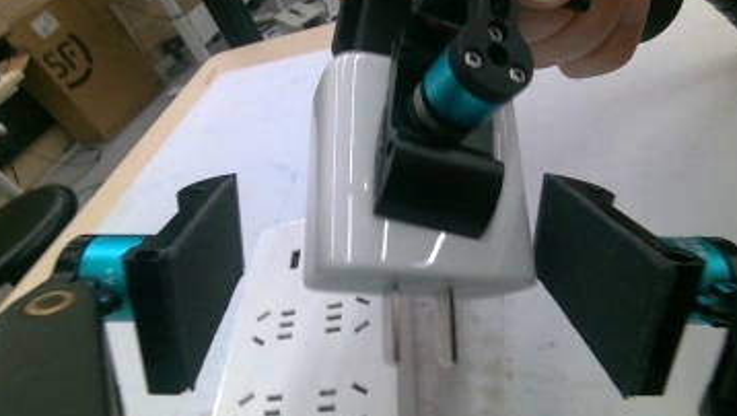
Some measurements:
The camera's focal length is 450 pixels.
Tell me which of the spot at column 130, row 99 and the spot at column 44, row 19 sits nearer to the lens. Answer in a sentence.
From the camera's viewpoint, the closer of the spot at column 130, row 99 and the spot at column 44, row 19 is the spot at column 44, row 19.
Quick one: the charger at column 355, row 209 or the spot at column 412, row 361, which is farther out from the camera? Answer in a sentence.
As for the spot at column 412, row 361 and the charger at column 355, row 209, the farther away is the spot at column 412, row 361.
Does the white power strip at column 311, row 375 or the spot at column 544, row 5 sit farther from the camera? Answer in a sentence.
Comparing the white power strip at column 311, row 375 with the spot at column 544, row 5, the object at greater depth is the white power strip at column 311, row 375.
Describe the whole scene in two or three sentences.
A white plug-in device with metal prongs is held above a white power strip on a white tabletop with a light wooden edge. Black gripper pads with teal parts flank it on both sides, and another black and teal mechanism is in front of the device. A hand is visible at the top, and a cardboard box stands on the floor in the background.
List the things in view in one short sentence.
In view are a white plug, a white power strip, black and teal gripper parts, a hand, a table and a cardboard box.
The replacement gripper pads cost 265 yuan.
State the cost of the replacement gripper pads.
265 yuan
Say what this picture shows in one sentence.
It shows a white plug with metal prongs held over a white power strip on a table, with black and teal gripper parts around it.
